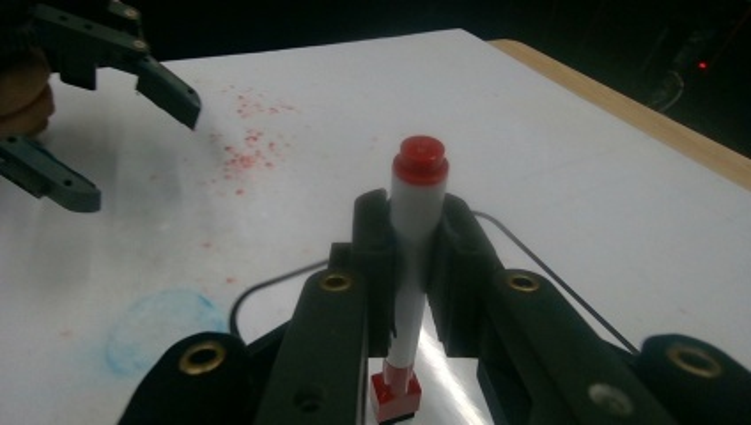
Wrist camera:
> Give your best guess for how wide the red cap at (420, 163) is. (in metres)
0.010m.
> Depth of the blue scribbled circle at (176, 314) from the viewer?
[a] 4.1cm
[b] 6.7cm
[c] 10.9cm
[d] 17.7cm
d
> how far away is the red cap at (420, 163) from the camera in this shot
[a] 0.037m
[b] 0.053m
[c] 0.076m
c
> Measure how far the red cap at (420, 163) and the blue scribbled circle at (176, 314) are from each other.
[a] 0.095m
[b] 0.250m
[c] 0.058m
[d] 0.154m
d
